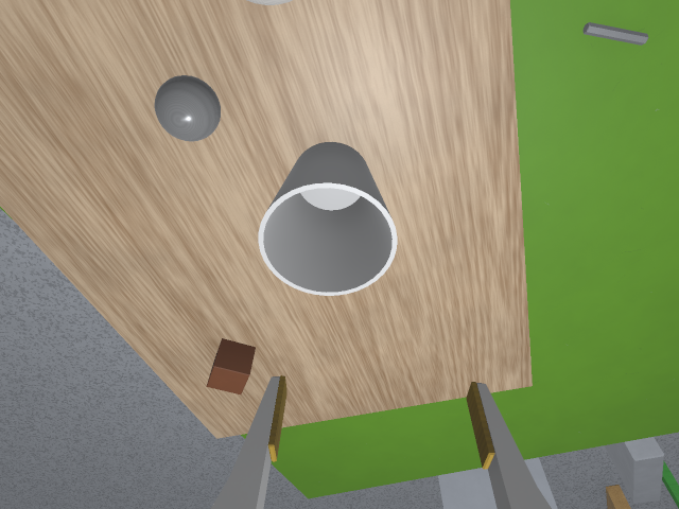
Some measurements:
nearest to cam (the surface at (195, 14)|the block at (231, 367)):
The surface at (195, 14)
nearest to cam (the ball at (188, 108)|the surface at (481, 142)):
The ball at (188, 108)
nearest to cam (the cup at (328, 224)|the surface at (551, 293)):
The cup at (328, 224)
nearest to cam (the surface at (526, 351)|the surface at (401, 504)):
The surface at (526, 351)
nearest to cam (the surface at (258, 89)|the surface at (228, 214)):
The surface at (258, 89)
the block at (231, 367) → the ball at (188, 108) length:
253 millimetres
